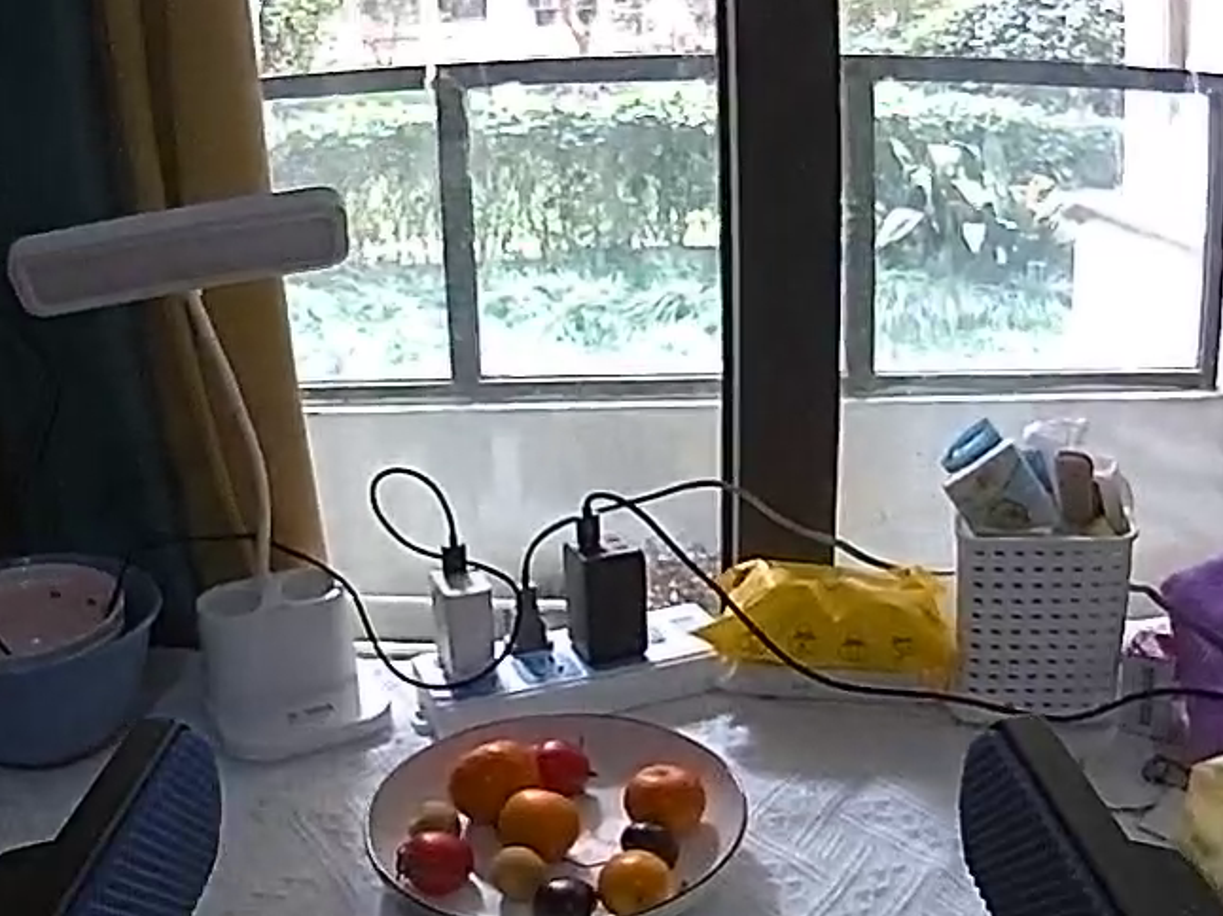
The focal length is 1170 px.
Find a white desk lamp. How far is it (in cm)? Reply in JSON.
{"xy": [275, 670], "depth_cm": 65.0}
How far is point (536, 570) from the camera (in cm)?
86.9
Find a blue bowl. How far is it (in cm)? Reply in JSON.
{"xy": [33, 716], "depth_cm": 55.9}
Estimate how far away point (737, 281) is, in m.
0.710
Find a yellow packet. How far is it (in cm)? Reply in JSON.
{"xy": [833, 623], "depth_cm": 63.5}
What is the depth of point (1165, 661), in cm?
56.2
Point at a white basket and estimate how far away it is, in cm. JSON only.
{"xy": [1042, 576], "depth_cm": 58.2}
